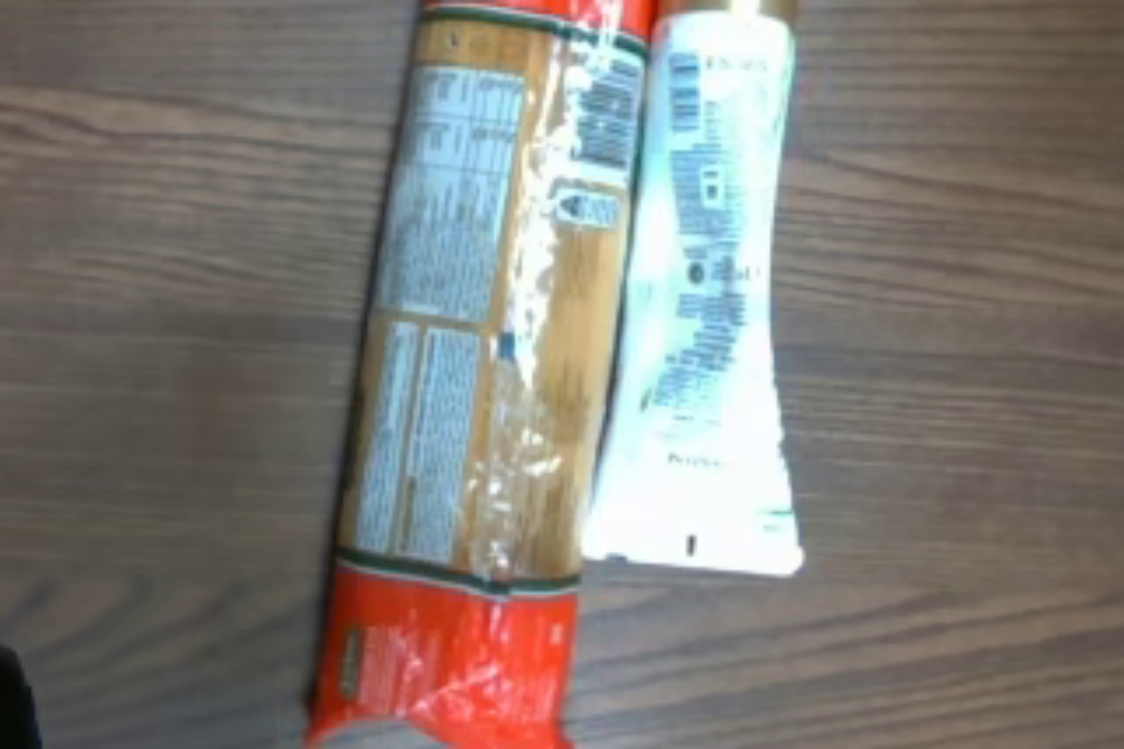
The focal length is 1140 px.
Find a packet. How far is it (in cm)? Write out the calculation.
Location: (488, 344)
Edges: (375, 286), (614, 320)
Size in the image = sqrt((614 - 375)^2 + (320 - 286)^2) = 241 px
Actual size ≈ 7.9 cm
Depth = focal length * actual size / size in the image = 1140 * 7.9 / 241 = 37.4 cm
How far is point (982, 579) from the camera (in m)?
0.435
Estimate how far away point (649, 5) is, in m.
0.373
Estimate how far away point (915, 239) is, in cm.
42.8
